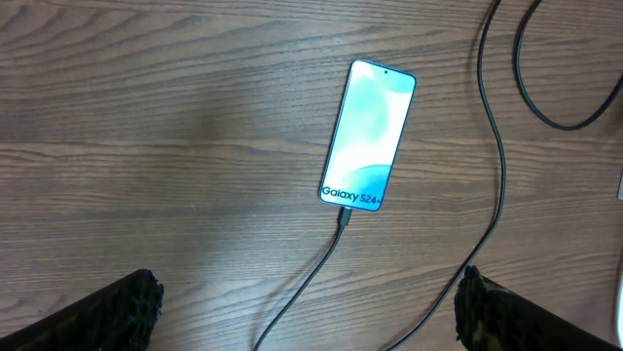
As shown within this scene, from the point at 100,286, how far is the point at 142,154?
15.6 centimetres

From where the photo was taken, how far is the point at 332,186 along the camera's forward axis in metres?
0.355

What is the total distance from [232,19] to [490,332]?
324mm

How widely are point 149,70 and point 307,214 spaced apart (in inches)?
8.67

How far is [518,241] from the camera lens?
42.7cm

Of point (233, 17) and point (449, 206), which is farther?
point (449, 206)

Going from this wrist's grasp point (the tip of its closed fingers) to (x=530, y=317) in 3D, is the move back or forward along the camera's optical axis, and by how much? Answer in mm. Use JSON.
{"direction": "back", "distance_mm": 27}

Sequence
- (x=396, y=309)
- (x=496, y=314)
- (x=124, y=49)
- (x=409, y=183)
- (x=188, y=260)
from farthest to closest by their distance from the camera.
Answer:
(x=396, y=309) > (x=409, y=183) > (x=188, y=260) > (x=124, y=49) > (x=496, y=314)

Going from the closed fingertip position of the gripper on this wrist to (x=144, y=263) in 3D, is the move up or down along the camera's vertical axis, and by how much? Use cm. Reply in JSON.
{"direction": "down", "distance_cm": 6.3}

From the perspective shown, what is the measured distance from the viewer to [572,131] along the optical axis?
40.4 centimetres

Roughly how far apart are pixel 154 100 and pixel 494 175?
0.403 meters

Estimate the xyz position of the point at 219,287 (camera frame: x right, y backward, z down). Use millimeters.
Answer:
(-108, -367, 129)

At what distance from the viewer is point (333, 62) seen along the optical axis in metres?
0.334

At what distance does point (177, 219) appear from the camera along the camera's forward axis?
1.121 feet

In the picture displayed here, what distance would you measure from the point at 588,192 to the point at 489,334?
1.577 ft

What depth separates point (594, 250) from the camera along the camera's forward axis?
0.455 meters

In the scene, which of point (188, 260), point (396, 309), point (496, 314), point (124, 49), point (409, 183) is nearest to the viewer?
point (496, 314)

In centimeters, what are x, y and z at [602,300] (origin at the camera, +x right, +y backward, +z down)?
(44.2, -47.9, 19.0)

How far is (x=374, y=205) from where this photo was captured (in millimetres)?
367

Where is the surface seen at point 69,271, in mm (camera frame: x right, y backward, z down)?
(-259, -334, 102)

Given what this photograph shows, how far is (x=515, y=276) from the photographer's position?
440 mm

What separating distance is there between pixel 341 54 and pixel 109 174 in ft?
0.882

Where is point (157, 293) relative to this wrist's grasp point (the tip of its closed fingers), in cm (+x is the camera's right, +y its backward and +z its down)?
(-4.7, -0.2, 0.3)

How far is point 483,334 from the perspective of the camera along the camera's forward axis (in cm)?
8.6

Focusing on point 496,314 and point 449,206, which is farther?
point 449,206

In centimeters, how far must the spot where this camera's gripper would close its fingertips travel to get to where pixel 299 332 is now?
34.5

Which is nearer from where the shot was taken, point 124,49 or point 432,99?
point 124,49
